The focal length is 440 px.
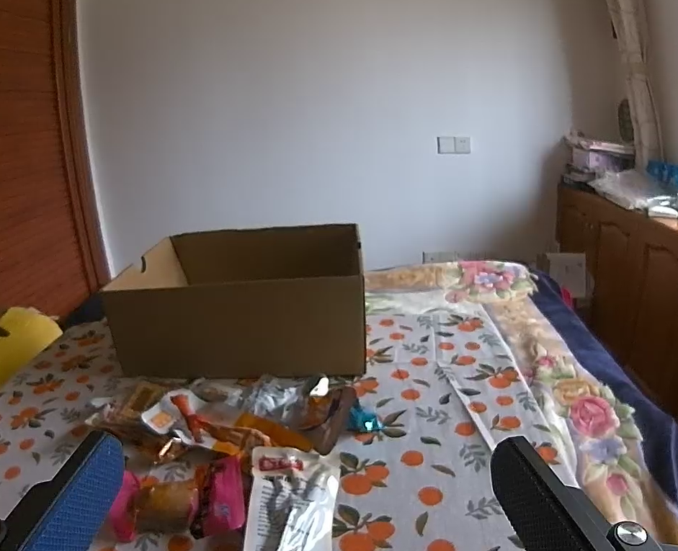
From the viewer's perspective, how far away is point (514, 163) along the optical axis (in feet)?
7.019

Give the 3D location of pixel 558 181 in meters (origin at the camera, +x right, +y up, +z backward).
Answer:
(1.184, 0.518, -2.154)

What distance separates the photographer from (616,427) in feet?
2.312

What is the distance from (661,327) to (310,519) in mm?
1589

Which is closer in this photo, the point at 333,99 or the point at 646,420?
the point at 646,420

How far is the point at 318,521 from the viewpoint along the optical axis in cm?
29.3

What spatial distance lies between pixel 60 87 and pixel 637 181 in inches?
88.25

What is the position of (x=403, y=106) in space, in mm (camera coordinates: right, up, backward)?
(328, 837, -2078)

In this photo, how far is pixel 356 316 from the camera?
469 mm

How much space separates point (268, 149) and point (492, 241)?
1.266m

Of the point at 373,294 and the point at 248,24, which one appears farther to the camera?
the point at 248,24

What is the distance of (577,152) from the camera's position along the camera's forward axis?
1.957 meters

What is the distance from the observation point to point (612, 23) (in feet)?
5.972

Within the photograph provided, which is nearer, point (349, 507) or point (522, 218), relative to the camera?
point (349, 507)

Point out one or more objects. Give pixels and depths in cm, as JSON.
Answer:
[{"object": "red label", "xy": [282, 464], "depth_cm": 34.3}, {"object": "floral blanket", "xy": [578, 408], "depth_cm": 77.9}]

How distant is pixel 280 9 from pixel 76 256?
1.539 metres

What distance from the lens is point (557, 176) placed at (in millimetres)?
2143

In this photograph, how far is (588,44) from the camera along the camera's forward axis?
188.4cm
